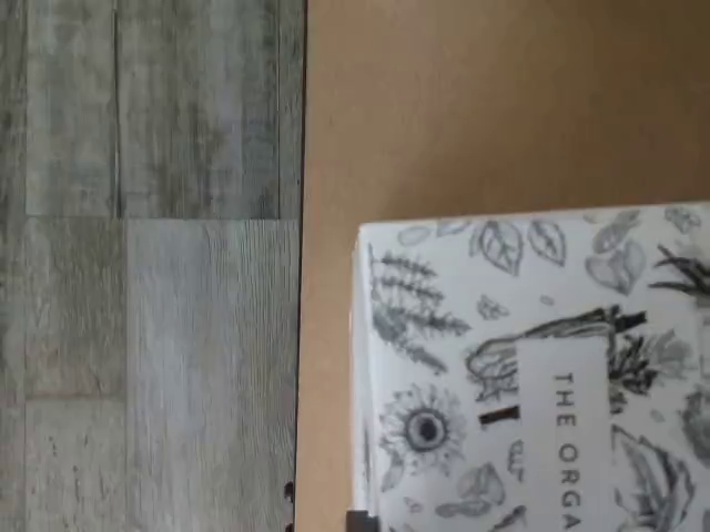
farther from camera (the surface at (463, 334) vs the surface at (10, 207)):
The surface at (10, 207).
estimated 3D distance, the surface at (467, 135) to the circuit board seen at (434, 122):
No circuit board in this image.
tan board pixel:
(444, 111)
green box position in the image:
Not in this picture.
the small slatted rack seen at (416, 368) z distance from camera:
Not in frame.
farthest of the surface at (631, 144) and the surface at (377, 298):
The surface at (631, 144).
